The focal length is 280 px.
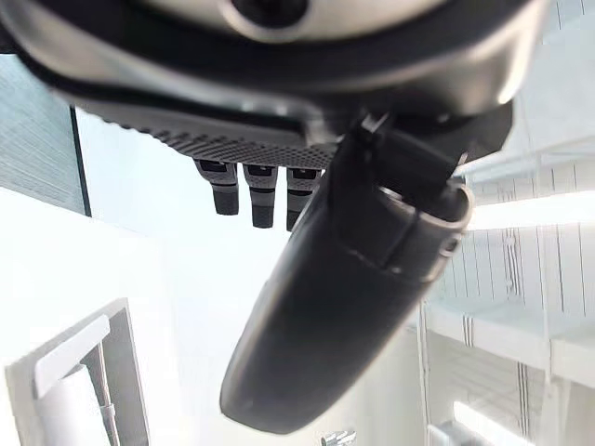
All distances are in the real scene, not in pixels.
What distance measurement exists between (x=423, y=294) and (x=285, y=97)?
0.154 ft

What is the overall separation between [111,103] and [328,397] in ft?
0.263

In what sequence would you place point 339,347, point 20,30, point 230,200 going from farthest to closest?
point 230,200 > point 339,347 > point 20,30

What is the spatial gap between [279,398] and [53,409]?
360 mm

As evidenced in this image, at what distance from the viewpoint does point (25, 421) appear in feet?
0.767

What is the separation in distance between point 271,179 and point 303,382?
0.309 ft

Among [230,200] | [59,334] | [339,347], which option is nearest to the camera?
[339,347]

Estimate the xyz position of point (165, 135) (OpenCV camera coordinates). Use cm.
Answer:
(-3.3, -2.2, 6.4)

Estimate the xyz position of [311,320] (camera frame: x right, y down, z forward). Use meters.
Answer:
(0.000, 0.019, 0.063)

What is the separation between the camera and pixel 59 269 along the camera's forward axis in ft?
1.175

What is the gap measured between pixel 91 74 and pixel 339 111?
41mm

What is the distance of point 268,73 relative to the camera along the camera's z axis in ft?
0.145

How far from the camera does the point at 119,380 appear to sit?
1.749 feet

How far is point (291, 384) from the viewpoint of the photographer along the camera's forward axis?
0.071m

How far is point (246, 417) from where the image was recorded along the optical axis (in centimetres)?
8.1

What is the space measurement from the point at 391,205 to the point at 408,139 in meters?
0.012

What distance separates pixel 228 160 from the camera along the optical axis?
0.089m

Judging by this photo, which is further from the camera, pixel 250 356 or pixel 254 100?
pixel 250 356

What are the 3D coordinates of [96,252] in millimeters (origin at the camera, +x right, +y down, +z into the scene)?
(-377, 33, 497)

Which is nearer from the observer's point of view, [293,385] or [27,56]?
[27,56]

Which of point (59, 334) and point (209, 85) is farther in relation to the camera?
point (59, 334)

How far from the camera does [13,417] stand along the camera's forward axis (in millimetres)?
217

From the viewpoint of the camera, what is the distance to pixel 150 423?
1.942ft
